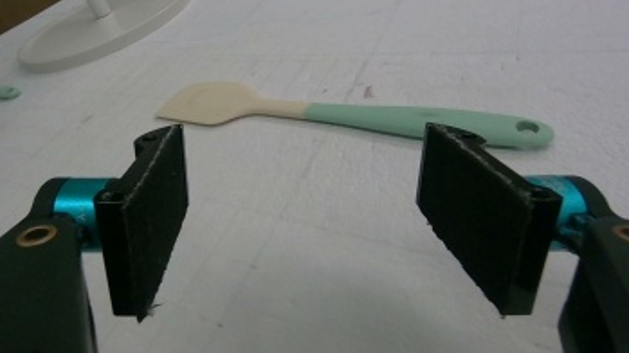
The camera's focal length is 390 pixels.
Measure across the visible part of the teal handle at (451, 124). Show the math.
True size ≈ 10.6 cm
Opposite edges: (305, 112), (553, 134)
Size in pixels = √((553 − 305)² + (134 − 112)²) = 249 px
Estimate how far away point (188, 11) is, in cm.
40.6
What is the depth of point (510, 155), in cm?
15.1
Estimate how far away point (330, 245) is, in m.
0.145
